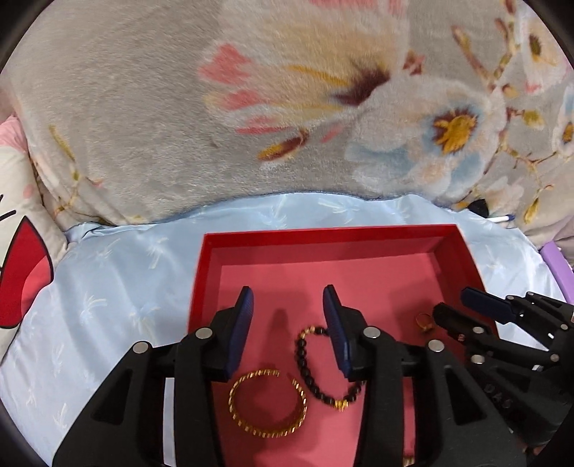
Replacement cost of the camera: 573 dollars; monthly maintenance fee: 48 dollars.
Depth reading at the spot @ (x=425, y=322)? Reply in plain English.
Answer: The depth is 6.5 inches.
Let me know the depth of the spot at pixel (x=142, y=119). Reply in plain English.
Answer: Close to 6.4 inches.
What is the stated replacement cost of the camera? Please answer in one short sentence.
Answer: The replacement cost of the camera is 573 dollars.
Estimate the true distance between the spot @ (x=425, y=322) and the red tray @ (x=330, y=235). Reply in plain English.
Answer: approx 4.9 inches
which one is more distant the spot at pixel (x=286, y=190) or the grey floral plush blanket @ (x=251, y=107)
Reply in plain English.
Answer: It would be the spot at pixel (x=286, y=190).
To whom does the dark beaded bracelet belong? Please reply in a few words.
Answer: The photo cannot tell.
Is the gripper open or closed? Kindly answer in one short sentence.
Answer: The gripper is open.
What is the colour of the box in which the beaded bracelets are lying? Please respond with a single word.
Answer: Red
